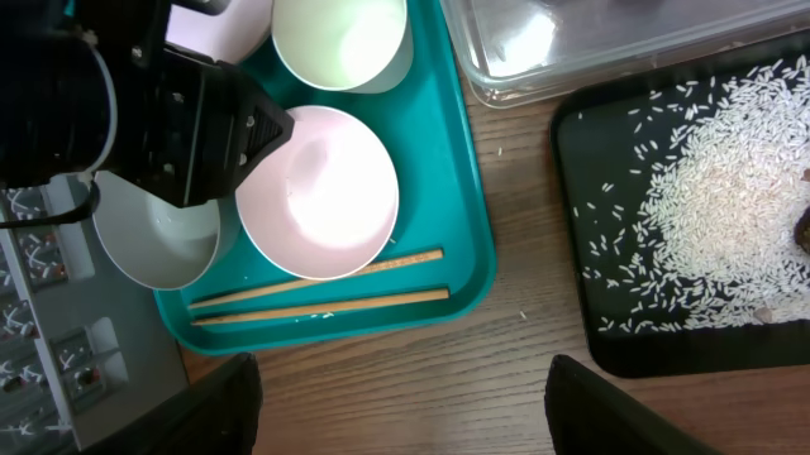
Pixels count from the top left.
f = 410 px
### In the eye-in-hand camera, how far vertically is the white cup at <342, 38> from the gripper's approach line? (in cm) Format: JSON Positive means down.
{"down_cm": -7.1}

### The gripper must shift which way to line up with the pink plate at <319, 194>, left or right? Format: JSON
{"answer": "left"}

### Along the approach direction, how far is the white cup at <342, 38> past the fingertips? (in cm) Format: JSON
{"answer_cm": 18.5}

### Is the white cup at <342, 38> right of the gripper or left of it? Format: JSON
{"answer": "left"}

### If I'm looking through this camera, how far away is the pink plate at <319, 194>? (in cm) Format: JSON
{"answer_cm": 32.3}

